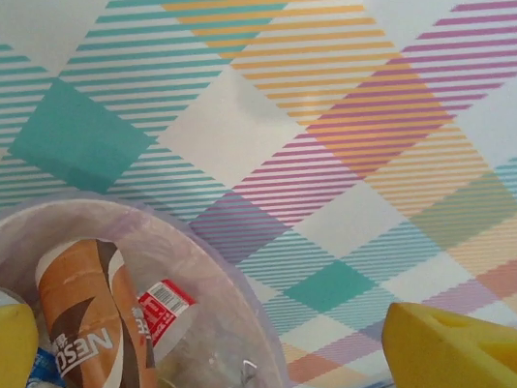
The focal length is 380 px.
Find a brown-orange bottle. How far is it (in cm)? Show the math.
Pixel: (86, 325)
Edge pixels: (52, 344), (144, 318)
Apparent size = √((144 - 52)² + (344 - 318)²) = 96 px
True size ≈ 5.6 cm
Distance = focal length · true size / apparent size = 380 · 5.6 / 96 = 22.2 cm
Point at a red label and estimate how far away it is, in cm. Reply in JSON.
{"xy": [162, 304], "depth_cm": 29.7}
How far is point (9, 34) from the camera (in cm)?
24.9
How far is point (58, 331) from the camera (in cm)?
22.6
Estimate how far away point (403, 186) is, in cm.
36.4
